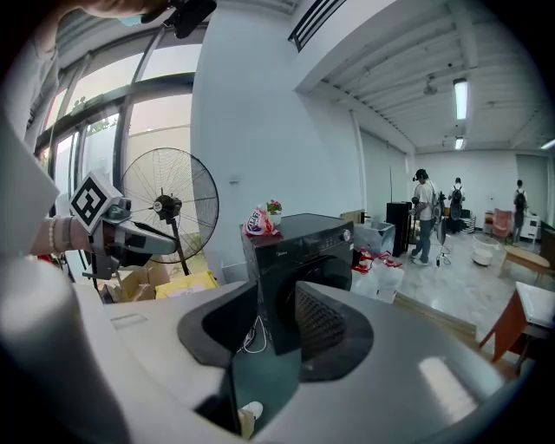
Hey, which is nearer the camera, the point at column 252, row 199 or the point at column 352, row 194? That would be the point at column 252, row 199.
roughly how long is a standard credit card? A standard credit card is about 8.6 cm long.
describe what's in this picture A wide fisheye view of a bright white room with a dark front-loading washing machine, a large round fan by tall windows, gripper jaws in front, and a few people standing in the background.
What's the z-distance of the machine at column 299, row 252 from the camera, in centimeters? That's 55.3 cm.
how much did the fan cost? Can't tell the fan's price from a photo.
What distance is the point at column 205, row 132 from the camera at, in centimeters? 96.7 cm or so.
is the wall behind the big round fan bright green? no, it's white
